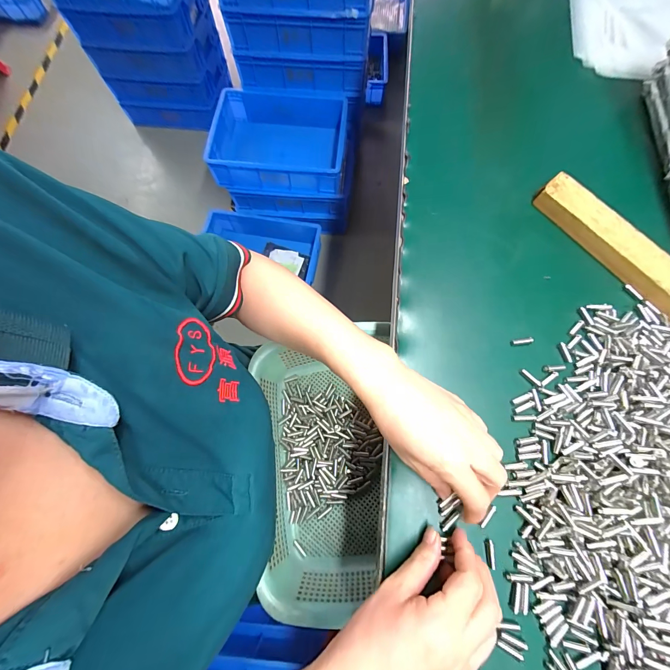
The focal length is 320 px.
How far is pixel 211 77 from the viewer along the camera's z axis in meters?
1.267

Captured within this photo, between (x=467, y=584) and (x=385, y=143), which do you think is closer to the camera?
(x=467, y=584)

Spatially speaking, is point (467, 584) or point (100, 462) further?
point (467, 584)

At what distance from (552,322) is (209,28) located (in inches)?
61.21

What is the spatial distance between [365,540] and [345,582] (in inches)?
1.87

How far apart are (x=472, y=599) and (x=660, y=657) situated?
15.6 cm

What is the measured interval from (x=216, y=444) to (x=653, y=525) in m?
0.350

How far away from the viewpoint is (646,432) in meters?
0.283

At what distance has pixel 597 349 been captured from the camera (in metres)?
0.326

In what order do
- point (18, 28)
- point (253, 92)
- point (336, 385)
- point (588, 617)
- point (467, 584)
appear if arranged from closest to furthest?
1. point (467, 584)
2. point (588, 617)
3. point (336, 385)
4. point (253, 92)
5. point (18, 28)

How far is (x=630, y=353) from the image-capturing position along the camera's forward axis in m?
0.315

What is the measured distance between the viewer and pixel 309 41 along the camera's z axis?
905mm

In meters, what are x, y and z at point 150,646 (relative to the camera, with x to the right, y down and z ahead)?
(-0.093, 0.157, 0.163)

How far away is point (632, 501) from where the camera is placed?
0.882 ft

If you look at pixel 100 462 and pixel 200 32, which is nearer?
pixel 100 462

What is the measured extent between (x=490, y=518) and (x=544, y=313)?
8.29 inches

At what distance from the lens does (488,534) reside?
27.9 cm

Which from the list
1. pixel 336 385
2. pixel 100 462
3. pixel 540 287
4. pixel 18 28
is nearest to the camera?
pixel 100 462

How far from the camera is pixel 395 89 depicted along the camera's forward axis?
139.0cm

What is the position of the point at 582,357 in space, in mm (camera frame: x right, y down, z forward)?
(249, 23, 325)

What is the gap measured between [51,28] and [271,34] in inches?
57.38

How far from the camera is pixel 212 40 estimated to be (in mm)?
1216

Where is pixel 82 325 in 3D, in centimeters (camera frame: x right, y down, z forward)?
(-13.9, -0.5, 17.8)
